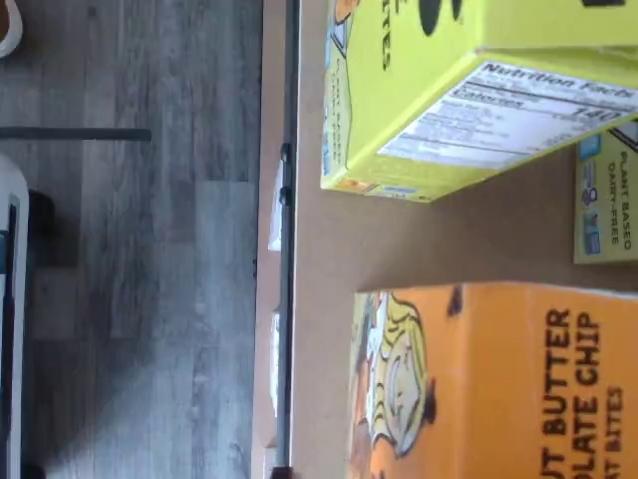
The scene depth at the spot at 540,234 is 26.8 cm.
The distance from the spot at 179,235 to the spot at 540,234 is 76.5 cm.
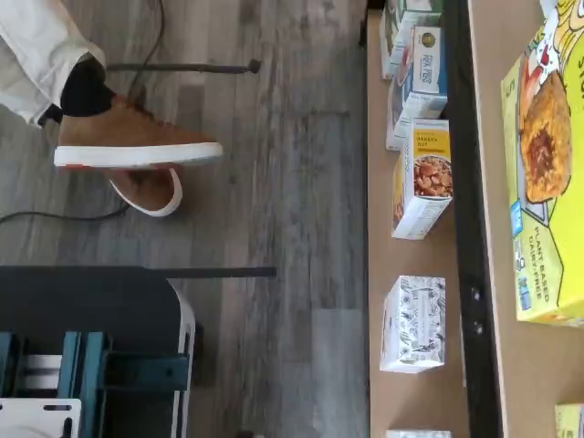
The scene depth at the spot at 150,205 is 100.0 cm.
The distance from the spot at 282,220 to the spot at 150,205 is 25.2 cm.
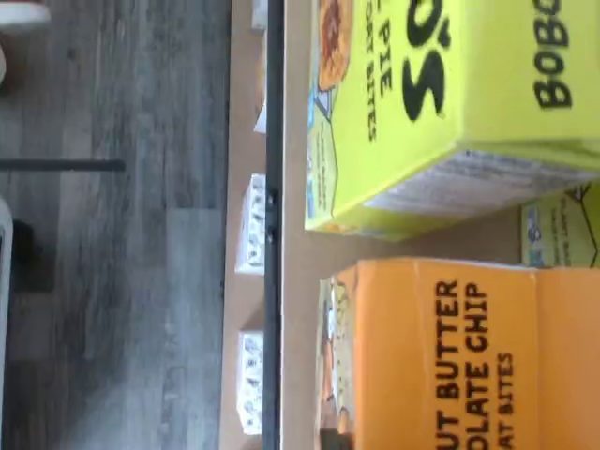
The scene depth at the spot at 529,181 is 15.7 cm.
The distance from the spot at 467,46 to the spot at 55,105 is 97.9 cm.
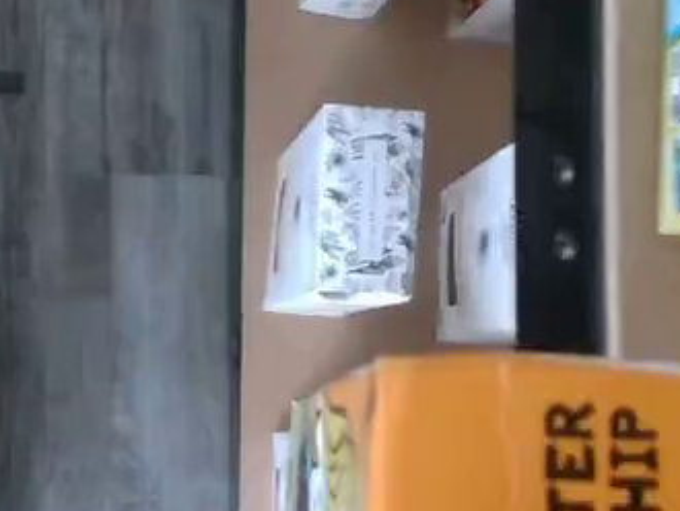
The scene depth at the spot at 132,501 is 97.9 cm.
The distance from the spot at 182,353 to the spot at 312,275 is 25.4 cm.
